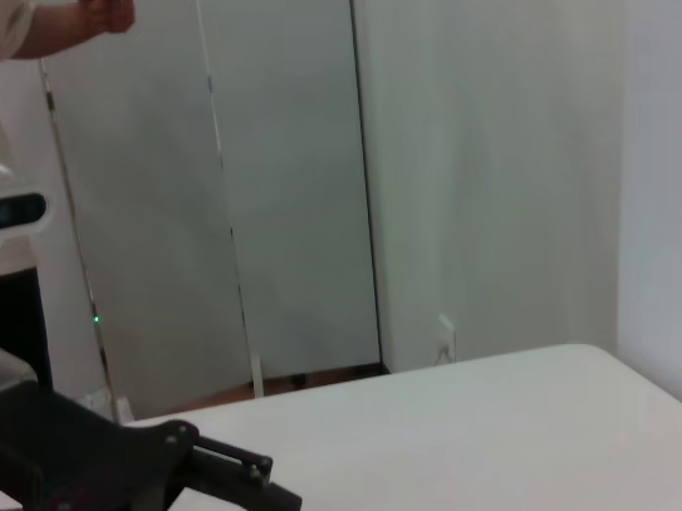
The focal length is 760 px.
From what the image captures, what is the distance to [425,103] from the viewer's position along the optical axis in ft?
4.15

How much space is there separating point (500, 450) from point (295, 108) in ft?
3.57

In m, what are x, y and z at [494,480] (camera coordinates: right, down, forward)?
(0.110, 0.161, 0.545)

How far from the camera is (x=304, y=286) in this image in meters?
1.70

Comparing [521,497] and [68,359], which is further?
[68,359]

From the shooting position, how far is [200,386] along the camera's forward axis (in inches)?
69.39

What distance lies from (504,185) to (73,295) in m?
0.97

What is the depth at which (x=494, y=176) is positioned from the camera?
1091 mm

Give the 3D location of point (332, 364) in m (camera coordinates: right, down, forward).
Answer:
(-0.020, 0.254, 1.767)

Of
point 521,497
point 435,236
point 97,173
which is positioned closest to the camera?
point 521,497

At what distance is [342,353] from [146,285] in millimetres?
462

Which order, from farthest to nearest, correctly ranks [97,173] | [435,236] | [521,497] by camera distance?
[97,173] → [435,236] → [521,497]

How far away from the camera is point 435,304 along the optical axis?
1405mm

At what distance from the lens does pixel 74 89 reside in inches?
59.64

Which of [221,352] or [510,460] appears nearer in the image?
[510,460]

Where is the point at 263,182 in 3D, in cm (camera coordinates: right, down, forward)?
(-16.3, -15.3, 160.2)

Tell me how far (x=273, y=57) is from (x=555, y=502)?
3.864 feet

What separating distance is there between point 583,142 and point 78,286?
1.14 m

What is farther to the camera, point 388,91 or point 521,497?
point 388,91

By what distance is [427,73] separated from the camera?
4.037 ft

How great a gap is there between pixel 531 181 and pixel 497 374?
0.38 m

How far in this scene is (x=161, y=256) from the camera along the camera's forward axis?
5.410 ft

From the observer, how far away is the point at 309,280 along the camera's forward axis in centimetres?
168.9
